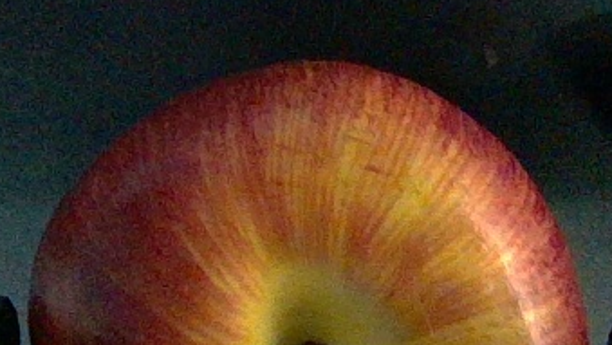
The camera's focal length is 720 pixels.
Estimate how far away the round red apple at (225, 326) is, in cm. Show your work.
Actual span ≈ 6.8 cm
Opposite edges: (29, 326), (585, 326)
Apparent span = 585 - 29 = 556 px
Depth = focal length · actual span / apparent span = 720 · 6.8 / 556 = 8.8 cm
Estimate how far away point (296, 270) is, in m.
0.082
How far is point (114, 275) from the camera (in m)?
0.082
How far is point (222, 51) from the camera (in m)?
0.150
